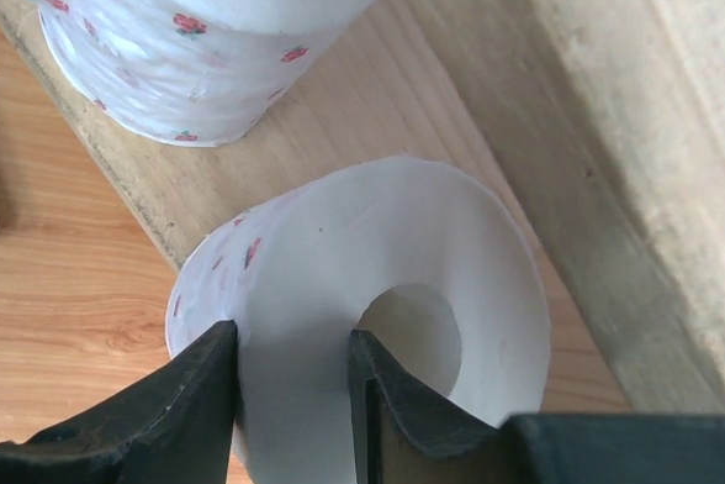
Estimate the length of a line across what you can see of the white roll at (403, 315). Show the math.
Physical size ≈ 9.2 cm
Edge pixels: (238, 421), (523, 240)
Size in pixels = √((523 − 238)² + (421 − 240)²) = 338 px
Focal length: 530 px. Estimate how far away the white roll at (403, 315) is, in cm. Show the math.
Distance = focal length × physical size ÷ size in pixels = 530 × 9.2 ÷ 338 = 14.4 cm
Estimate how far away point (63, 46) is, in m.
0.203
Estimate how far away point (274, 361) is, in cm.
12.7
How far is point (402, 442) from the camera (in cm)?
7.0
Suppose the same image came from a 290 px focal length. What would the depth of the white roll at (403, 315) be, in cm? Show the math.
Distance = focal length × physical size ÷ size in pixels = 290 × 9.2 ÷ 338 = 7.9 cm
